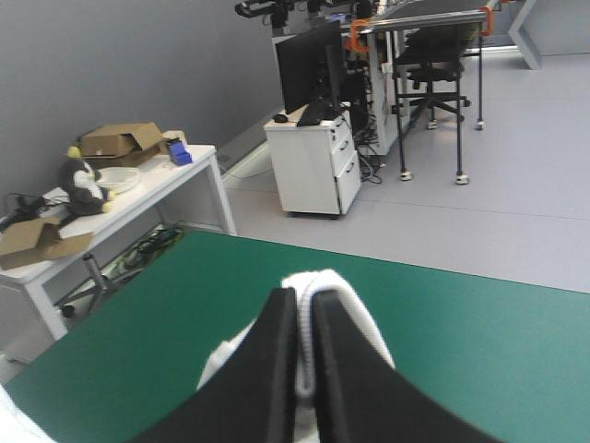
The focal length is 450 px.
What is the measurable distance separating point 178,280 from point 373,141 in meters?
2.635

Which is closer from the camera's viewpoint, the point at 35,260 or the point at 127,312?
the point at 127,312

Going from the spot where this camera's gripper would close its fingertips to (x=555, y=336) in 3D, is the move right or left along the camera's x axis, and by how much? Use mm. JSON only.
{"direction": "right", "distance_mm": 419}

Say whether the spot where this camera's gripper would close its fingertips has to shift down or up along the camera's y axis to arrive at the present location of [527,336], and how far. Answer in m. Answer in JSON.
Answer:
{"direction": "down", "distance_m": 0.189}

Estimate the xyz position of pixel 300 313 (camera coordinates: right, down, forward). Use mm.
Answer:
(2, 27, 108)

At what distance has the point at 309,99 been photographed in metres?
2.610

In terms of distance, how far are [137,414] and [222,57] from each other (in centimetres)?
323.2

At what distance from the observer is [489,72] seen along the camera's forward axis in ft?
16.683

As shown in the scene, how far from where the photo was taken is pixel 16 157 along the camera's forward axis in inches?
87.96

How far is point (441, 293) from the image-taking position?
0.869 metres

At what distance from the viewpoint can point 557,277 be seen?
206.2 cm

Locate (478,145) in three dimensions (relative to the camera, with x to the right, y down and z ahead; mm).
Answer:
(1394, -415, 3459)

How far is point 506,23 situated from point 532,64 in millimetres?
569

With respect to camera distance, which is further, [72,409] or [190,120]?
[190,120]

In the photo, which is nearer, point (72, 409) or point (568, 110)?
point (72, 409)

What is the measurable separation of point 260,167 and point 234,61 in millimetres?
902

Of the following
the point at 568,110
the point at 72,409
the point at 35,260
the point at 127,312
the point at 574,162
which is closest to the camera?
the point at 72,409

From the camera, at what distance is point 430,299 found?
86.1 cm

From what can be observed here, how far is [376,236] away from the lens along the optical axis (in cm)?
258.6

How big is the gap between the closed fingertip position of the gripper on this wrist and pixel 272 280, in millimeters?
888

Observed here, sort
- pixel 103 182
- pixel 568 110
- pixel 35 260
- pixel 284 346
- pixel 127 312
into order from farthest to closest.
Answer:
pixel 568 110, pixel 103 182, pixel 35 260, pixel 127 312, pixel 284 346

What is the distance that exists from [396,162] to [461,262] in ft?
4.205

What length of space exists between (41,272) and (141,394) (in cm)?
113.5

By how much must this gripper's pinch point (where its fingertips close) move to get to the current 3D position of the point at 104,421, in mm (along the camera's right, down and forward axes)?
(-305, 322, 614)

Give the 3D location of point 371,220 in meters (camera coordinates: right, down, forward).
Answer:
(0.466, 0.120, 2.760)

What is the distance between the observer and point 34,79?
2274 mm

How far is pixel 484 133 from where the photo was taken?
3.624 m
